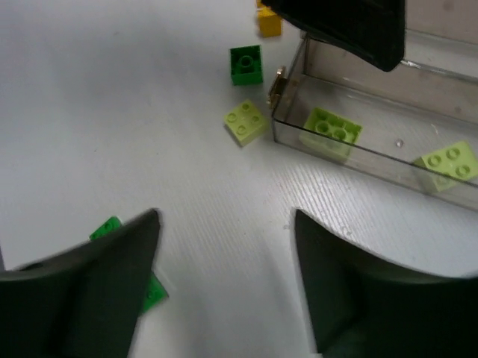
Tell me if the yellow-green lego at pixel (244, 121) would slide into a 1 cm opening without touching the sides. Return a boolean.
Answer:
false
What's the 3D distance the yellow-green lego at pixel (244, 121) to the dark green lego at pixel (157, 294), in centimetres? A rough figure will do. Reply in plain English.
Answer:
Between the yellow-green lego at pixel (244, 121) and the dark green lego at pixel (157, 294), the distance is 18 cm.
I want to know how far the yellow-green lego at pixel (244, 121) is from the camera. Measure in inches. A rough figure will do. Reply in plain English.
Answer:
The z-distance from the camera to the yellow-green lego at pixel (244, 121) is 11 in.
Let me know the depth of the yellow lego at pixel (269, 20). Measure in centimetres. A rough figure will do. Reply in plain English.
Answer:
The yellow lego at pixel (269, 20) is at a depth of 29 cm.
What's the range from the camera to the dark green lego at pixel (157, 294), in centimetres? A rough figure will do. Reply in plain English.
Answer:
The camera is separated from the dark green lego at pixel (157, 294) by 27 cm.
